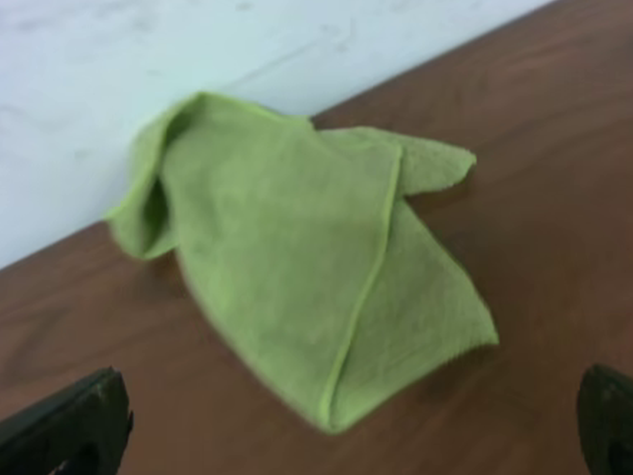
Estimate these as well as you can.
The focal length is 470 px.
Operator: how much farther is the surface at (360, 283) compared to the surface at (557, 309)
A: 4 cm B: 2 cm
Robot: A: 4 cm
Operator: Tell me the distance from the camera to the surface at (19, 39).
A: 27 cm B: 44 cm
Robot: A: 27 cm
Operator: please estimate depth for the surface at (428, 53)
A: 82 cm B: 178 cm C: 17 cm D: 38 cm
Robot: D: 38 cm
Operator: Distance between the surface at (360, 283) and the surface at (428, 53) please
A: 36 cm B: 22 cm C: 8 cm D: 13 cm
Robot: B: 22 cm
